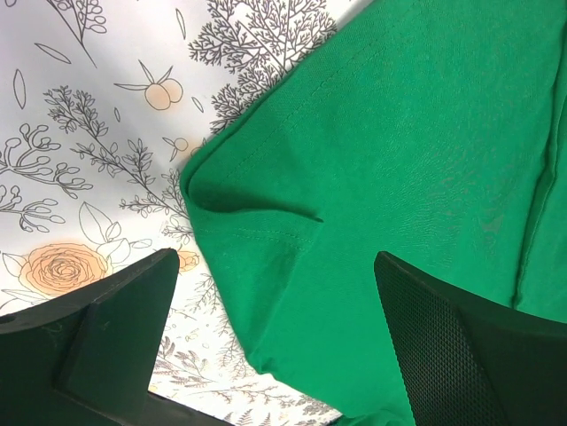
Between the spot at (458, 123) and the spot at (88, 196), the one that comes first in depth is the spot at (88, 196).
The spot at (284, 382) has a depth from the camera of 30.8 cm.
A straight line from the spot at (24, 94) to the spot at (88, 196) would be 4.7 cm long.
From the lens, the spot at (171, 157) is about 15.6 cm away.
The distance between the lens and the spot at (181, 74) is 13.7 cm.
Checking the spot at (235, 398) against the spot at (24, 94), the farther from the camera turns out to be the spot at (235, 398).
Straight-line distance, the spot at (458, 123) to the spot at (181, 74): 15.0 cm.
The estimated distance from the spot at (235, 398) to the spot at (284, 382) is 4.9 cm.
